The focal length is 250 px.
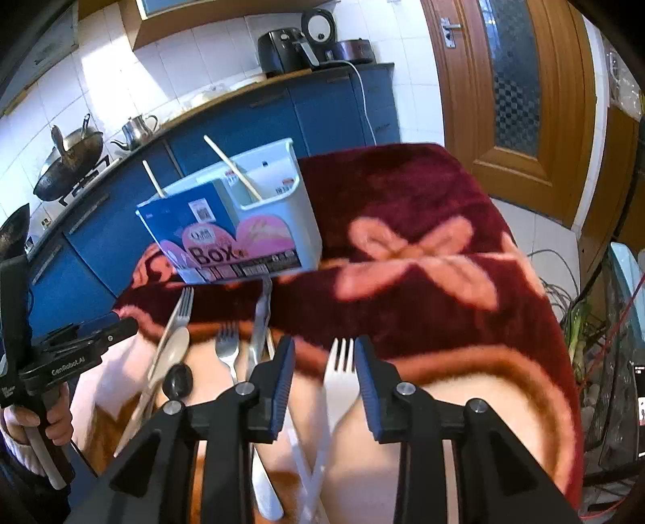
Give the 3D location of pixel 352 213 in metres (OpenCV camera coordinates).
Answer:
(0.035, -0.081, 0.291)

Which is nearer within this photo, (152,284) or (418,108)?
(152,284)

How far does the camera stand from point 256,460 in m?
0.129

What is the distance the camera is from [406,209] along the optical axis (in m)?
0.267

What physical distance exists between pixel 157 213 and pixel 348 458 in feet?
0.870

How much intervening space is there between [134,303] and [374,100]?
1318mm

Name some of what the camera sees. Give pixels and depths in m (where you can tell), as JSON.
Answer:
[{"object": "metal fork", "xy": [228, 347], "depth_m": 0.191}, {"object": "wooden door", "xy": [516, 101]}]

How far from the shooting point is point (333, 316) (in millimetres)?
196

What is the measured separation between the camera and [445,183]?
0.283 m

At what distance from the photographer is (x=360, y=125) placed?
1.018 meters

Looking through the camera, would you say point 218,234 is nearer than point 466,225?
Yes

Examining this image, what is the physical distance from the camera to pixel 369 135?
1.091 metres

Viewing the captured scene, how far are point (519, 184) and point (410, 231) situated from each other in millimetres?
1268

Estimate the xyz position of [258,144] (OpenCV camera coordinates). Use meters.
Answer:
(-0.216, -0.449, 0.714)

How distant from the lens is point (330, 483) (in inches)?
4.36

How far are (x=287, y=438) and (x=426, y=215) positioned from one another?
254 mm

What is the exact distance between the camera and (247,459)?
0.159ft

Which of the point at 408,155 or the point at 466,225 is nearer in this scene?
the point at 466,225
